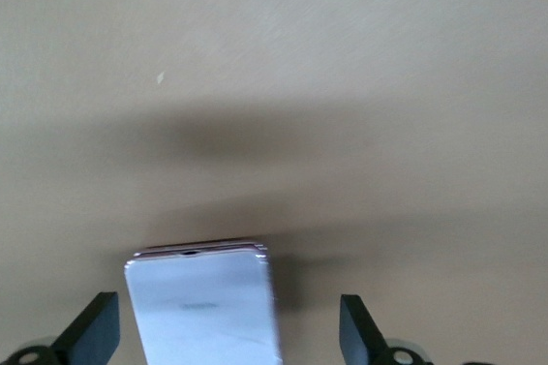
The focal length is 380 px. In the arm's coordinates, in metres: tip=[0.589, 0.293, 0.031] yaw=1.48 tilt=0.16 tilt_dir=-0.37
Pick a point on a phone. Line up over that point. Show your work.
Phone: at (204, 317)
Spot straight below the gripper: (235, 273)
Gap right in the picture ~ -0.017 m
Gap up in the picture ~ -0.027 m
Picture right, in the arm's axes = (cos(yaw), sin(yaw)) = (cos(1.48), sin(1.48)) = (0.091, 0.996)
Picture up, in the arm's axes = (-sin(yaw), cos(yaw)) = (-0.996, 0.091)
Move = gap right * picture right + gap up * picture up = -0.017 * (0.091, 0.996) + (-0.027) * (-0.996, 0.091) = (0.025, -0.019) m
New position = tip + move = (0.589, 0.293) + (0.025, -0.019) = (0.614, 0.274) m
Distance to move = sqrt(0.025**2 + (-0.019)**2) = 0.031 m
Lined up already (within 0.02 m)? 0.031 >= 0.02, so no
